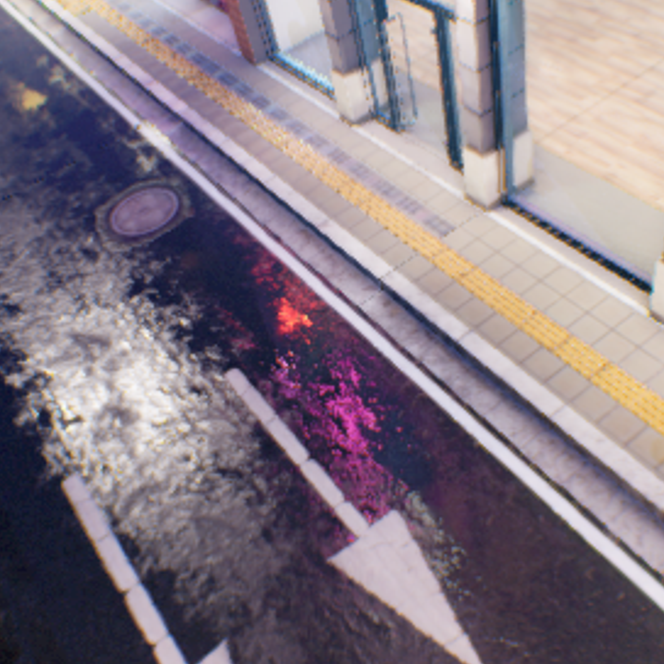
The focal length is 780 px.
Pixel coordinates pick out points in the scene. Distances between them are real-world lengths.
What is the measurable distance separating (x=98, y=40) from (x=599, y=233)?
10.9 m

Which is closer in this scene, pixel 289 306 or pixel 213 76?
pixel 289 306

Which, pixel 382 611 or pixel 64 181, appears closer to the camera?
pixel 382 611

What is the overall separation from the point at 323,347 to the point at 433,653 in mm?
3688

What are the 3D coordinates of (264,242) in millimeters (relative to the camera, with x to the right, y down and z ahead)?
(-919, -1239, 10695)

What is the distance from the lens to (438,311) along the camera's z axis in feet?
29.5

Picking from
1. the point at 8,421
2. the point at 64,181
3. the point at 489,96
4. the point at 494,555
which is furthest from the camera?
the point at 64,181

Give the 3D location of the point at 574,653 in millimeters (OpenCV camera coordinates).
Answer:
(2016, 2650, 6563)

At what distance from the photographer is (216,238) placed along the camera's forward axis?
432 inches

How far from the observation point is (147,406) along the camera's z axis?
9.21 m

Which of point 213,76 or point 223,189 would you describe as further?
point 213,76

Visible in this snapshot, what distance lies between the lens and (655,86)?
10938mm

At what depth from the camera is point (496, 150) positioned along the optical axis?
9.35m

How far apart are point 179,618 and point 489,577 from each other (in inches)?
115

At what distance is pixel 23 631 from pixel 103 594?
2.69 feet

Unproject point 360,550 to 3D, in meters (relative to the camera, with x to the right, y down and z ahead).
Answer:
(0.27, 2.07, 7.52)

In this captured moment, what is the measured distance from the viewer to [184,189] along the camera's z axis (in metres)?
11.9

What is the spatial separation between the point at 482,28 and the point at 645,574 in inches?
221

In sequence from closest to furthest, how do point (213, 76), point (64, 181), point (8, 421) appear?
point (8, 421) → point (64, 181) → point (213, 76)

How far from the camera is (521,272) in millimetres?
9138

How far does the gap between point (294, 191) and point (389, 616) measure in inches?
239

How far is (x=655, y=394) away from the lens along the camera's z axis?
305 inches

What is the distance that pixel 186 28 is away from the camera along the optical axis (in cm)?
1494
